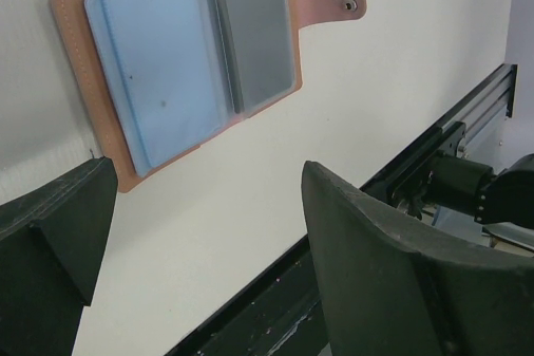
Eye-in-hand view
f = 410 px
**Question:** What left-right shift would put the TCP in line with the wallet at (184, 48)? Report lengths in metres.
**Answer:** left 0.016 metres

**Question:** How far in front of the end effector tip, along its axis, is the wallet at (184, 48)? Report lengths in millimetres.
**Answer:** 88 millimetres

